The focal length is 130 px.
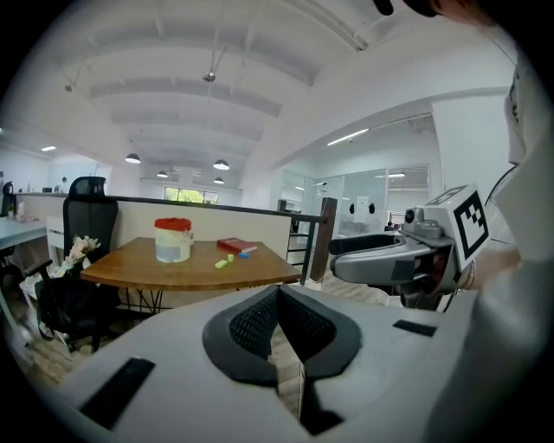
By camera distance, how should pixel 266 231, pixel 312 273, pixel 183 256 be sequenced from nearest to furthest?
pixel 183 256
pixel 266 231
pixel 312 273

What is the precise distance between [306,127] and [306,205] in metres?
2.787

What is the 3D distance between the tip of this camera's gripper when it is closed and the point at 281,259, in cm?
71.0

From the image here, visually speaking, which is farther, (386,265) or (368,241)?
(368,241)

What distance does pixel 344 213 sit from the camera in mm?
3419

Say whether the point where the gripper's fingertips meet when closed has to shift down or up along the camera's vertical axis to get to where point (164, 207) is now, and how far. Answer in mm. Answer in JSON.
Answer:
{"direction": "up", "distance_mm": 156}

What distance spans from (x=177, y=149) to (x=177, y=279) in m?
6.236

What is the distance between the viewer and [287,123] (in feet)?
8.470

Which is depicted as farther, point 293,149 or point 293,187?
point 293,187

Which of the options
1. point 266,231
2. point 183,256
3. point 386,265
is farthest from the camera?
point 266,231

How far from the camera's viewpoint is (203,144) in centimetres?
418.9

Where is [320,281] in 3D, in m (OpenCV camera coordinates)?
(0.622, 0.877, 1.747)

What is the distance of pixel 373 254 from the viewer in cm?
9.8

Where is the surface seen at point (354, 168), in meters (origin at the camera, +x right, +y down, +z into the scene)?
(2.039, -1.415, 3.050)

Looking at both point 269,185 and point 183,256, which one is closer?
point 183,256

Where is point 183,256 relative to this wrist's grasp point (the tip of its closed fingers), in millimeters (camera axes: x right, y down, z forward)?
(-470, 119, 436)

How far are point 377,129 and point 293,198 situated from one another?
3.120 meters

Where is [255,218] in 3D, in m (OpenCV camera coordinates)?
(-0.187, -0.024, 1.103)

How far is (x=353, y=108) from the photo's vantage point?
117.9 cm

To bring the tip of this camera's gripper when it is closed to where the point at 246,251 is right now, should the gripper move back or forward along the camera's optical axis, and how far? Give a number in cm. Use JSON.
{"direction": "forward", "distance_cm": 69.6}

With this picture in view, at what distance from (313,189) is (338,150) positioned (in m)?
1.607

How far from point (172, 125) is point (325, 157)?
510.3cm

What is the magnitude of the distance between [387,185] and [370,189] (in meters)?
0.416

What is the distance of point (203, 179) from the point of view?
571.7 cm

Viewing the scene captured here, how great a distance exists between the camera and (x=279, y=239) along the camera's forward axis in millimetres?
1227

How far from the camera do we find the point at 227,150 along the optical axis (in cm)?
481.9

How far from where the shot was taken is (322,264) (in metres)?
1.679
